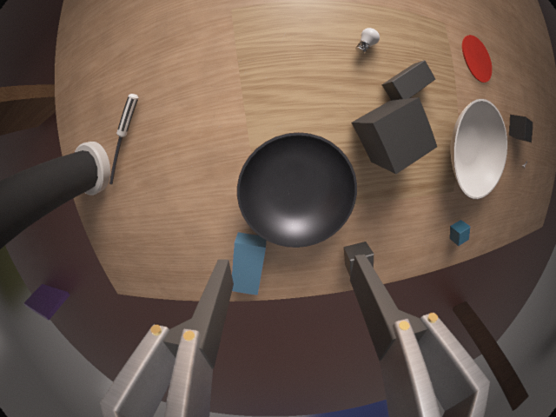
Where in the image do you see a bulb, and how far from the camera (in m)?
(367, 40), 0.186 m

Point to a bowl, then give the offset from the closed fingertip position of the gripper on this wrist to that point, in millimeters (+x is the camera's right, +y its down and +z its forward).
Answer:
[296, 189], offset (16, -61, 161)

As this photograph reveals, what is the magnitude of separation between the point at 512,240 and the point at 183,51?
85.2 cm

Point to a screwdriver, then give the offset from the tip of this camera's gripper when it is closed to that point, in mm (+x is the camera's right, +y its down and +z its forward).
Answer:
(123, 128), offset (-226, -150, 112)

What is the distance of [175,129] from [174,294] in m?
0.306

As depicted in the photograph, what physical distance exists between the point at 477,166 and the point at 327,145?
0.302 m

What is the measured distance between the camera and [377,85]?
0.226 metres

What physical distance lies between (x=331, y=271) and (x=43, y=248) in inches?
102.09

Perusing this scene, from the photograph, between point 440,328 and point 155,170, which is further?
point 155,170

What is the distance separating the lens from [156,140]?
25.4cm

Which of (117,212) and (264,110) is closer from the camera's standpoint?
(264,110)

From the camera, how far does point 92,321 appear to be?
152.4cm

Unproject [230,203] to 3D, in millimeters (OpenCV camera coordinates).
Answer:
(-66, -7, 291)

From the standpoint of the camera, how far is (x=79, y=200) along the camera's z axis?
286mm

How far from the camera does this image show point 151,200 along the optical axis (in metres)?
0.288

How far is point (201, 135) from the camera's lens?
25.4 cm

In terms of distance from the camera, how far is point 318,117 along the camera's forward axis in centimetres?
24.6

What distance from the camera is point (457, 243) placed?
29.2 cm

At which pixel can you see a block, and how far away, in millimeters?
(396,134), 187 millimeters

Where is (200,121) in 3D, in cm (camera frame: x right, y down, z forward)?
(-10.1, -11.3, 24.7)

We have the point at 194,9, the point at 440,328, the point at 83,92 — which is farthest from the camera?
the point at 83,92
